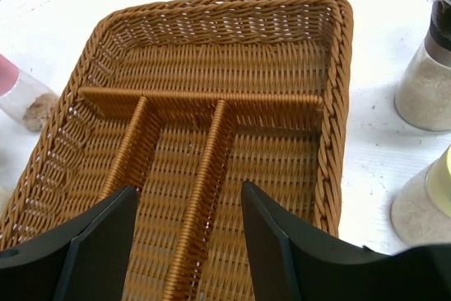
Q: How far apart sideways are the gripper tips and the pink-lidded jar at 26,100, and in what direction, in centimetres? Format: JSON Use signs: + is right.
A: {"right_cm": -20.4}
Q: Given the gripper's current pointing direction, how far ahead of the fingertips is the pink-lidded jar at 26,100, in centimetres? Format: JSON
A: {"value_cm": 21.9}
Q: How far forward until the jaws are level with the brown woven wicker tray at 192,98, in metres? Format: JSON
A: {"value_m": 0.150}
